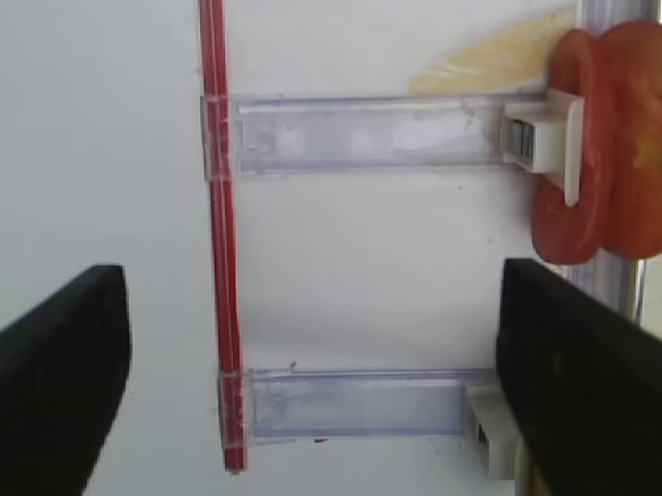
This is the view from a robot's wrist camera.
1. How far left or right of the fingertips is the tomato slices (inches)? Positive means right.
4.7
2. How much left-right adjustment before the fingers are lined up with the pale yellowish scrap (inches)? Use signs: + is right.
3.1
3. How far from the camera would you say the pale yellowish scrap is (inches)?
11.3
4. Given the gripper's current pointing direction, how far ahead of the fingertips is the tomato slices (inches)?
5.1
